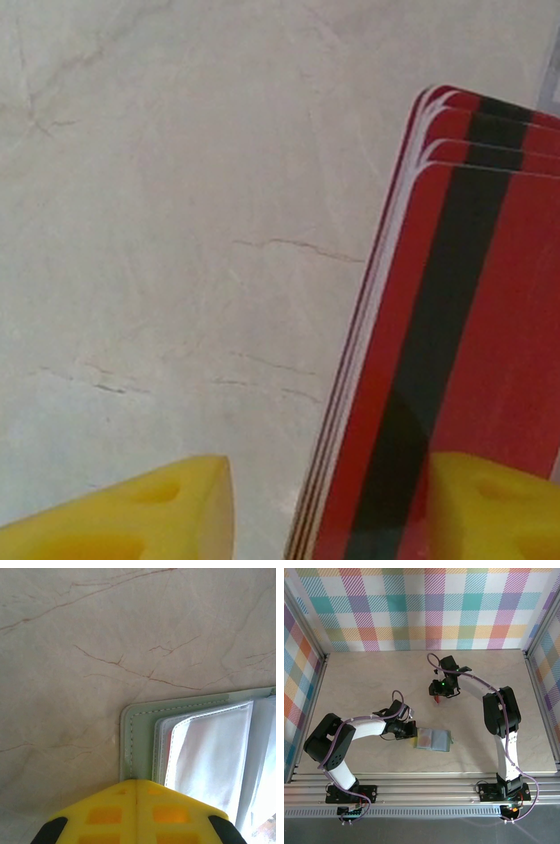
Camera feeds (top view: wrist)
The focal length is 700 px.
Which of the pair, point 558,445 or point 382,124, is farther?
point 382,124

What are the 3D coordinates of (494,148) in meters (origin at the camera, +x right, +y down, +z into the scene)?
(0.025, -0.016, 0.081)

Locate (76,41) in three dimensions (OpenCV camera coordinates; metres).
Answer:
(-0.048, -0.057, 0.165)

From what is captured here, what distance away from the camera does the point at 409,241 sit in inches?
3.20

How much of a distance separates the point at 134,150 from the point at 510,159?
4.00 inches

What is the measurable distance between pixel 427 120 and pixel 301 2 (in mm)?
71

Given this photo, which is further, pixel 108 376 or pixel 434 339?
pixel 108 376

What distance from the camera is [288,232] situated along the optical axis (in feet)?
0.481

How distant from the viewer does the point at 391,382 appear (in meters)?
0.088

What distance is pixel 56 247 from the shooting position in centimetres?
17.9

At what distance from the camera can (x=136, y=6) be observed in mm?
155

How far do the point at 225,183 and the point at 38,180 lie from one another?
0.183 ft

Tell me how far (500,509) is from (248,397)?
0.089 metres

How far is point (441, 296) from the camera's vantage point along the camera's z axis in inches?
3.40

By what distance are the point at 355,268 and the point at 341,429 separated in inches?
2.20

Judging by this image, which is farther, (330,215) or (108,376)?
(108,376)

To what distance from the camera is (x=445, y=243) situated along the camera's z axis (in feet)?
0.273

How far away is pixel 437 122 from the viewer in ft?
0.252

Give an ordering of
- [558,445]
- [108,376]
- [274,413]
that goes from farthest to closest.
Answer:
[108,376] → [274,413] → [558,445]

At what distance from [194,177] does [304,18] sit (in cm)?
4.2

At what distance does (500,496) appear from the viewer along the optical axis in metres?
0.078

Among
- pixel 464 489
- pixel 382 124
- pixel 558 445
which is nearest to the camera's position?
pixel 464 489

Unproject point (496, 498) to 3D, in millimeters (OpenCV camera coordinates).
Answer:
(24, 24, 78)
